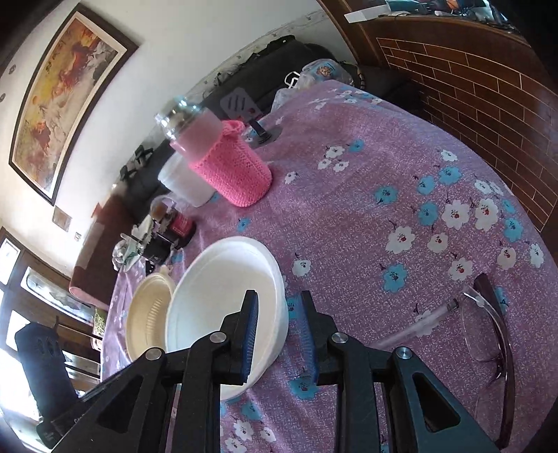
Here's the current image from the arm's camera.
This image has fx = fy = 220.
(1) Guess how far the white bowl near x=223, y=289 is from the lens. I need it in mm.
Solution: Approximately 220 mm.
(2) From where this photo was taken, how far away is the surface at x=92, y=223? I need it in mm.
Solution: Approximately 1286 mm.
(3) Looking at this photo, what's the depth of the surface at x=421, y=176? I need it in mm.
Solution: Approximately 156 mm.
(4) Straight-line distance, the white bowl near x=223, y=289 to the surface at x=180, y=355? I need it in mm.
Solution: Approximately 153 mm.
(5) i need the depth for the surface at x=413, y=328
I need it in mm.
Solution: Approximately 121 mm.
